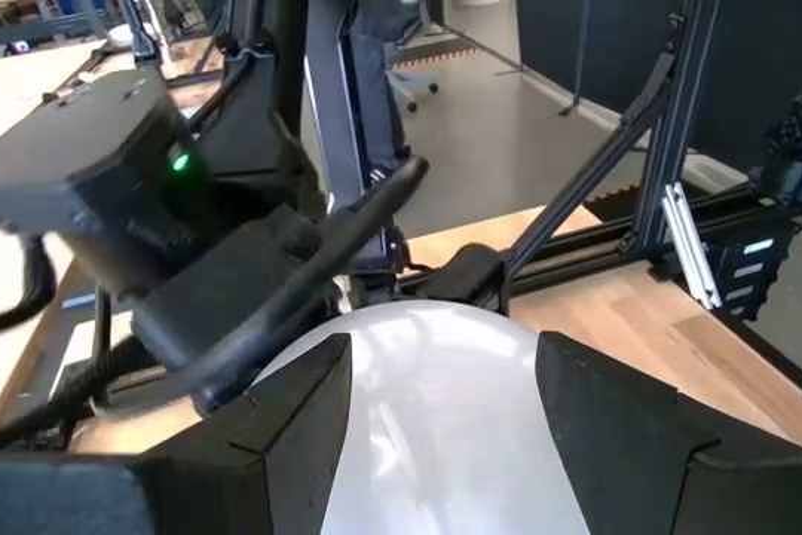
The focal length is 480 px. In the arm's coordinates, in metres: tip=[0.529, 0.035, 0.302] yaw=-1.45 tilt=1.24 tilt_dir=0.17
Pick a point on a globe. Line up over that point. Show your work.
Globe: at (441, 401)
Going straight down, the gripper lands at: (455, 386)
Gap right in the image ≈ -0.004 m
Gap up in the image ≈ -0.003 m
Image right, in the arm's axes = (cos(yaw), sin(yaw)) = (cos(-1.45), sin(-1.45)) = (0.121, -0.993)
Image up, in the arm's axes = (-sin(yaw), cos(yaw)) = (0.993, 0.121)
Move = gap right × image right + gap up × image up = -0.004 × (0.121, -0.993) + (-0.003) × (0.993, 0.121) = (-0.003, 0.004) m
Goal = tip + move = (0.529, 0.035) + (-0.003, 0.004) = (0.526, 0.039) m
Distance to move = √((-0.003)² + 0.004²) = 0.005 m
Lined up before the move (within 0.02 m)? 0.005 < 0.02, so yes
